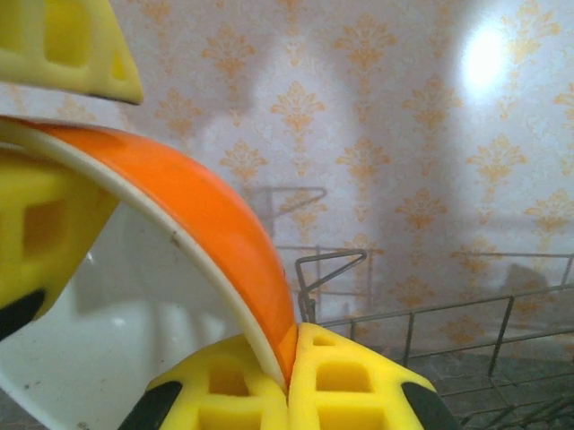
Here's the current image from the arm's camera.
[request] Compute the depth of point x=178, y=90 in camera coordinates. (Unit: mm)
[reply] 402 millimetres
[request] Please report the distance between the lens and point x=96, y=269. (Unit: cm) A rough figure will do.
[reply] 12 centimetres
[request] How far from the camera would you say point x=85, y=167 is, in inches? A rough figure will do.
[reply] 2 inches
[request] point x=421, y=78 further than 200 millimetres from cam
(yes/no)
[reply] Yes
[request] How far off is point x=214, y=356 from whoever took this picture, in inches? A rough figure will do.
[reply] 3 inches
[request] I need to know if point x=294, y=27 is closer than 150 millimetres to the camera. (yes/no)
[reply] No
